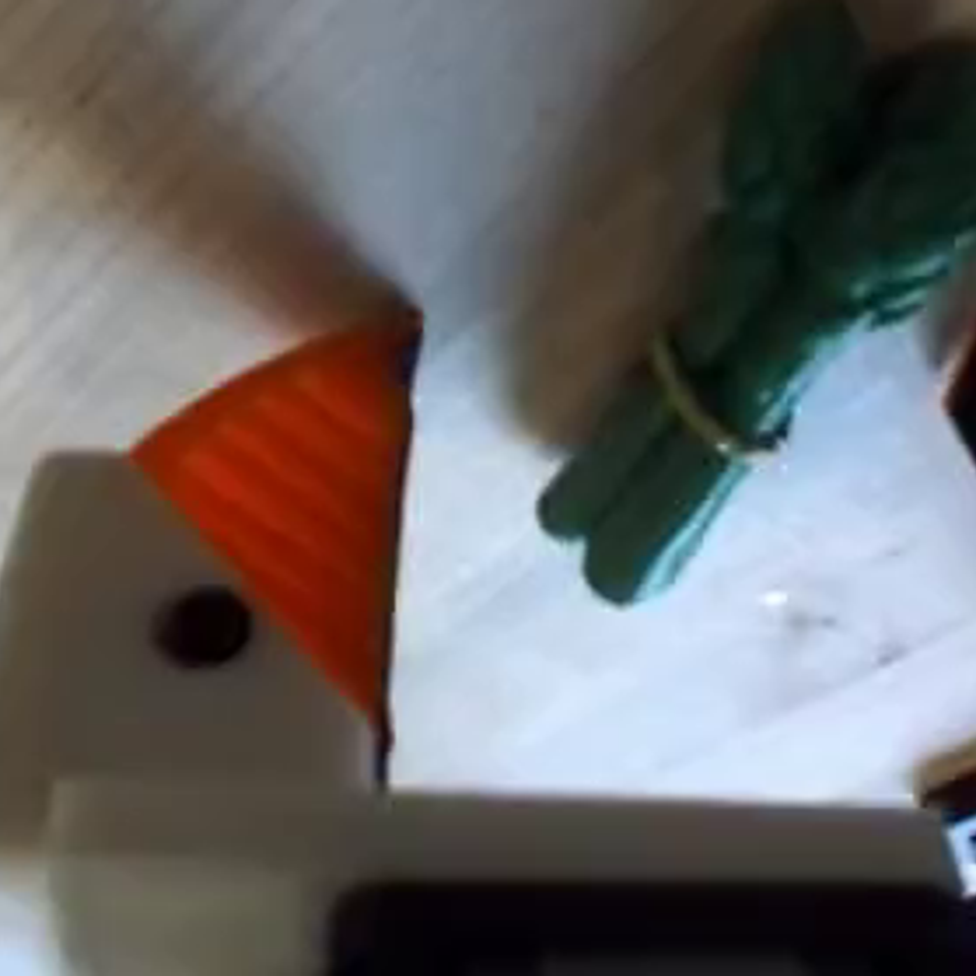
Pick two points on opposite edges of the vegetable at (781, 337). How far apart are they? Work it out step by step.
True size ≈ 7.7 cm
Edge pixels: (662, 589), (920, 45)
Apparent size = √((920 − 662)² + (589 − 45)²) = 602 px
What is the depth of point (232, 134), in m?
0.15
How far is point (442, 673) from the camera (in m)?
0.24
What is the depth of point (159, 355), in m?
0.18
